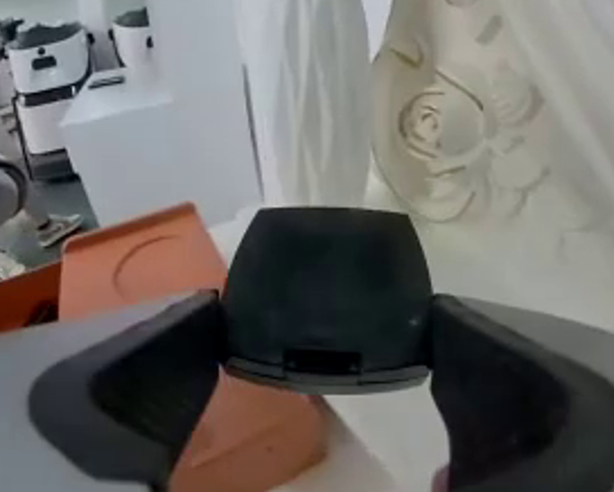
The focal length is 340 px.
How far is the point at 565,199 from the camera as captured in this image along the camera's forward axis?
0.484 ft

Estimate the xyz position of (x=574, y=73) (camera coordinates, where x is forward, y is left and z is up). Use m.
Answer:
(0.104, -0.111, 0.063)

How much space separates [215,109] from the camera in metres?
1.018

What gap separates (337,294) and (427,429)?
0.338ft

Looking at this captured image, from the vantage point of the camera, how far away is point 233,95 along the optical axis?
3.343 feet

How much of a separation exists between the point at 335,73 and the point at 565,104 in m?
0.116

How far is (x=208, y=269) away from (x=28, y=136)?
2.386m

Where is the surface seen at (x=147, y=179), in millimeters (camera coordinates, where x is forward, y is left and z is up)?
(1058, 523, 195)

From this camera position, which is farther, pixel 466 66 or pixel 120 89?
pixel 120 89

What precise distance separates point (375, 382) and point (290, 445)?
0.345 ft

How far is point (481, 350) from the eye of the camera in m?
0.076

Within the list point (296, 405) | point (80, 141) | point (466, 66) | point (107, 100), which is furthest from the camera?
point (107, 100)

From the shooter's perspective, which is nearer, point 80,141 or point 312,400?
point 312,400

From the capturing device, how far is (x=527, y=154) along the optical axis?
15.5cm

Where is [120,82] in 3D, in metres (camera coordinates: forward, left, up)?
(1.197, 0.787, 0.624)

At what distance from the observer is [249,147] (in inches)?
45.52

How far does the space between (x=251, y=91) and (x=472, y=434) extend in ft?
3.585

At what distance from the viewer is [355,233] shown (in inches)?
4.43

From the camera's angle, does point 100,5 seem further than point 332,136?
Yes

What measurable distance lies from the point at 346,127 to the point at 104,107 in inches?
42.62

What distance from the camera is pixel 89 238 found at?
304 mm

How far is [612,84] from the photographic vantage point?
0.092 meters

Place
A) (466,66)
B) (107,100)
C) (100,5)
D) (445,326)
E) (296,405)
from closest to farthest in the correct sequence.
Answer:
1. (445,326)
2. (466,66)
3. (296,405)
4. (107,100)
5. (100,5)
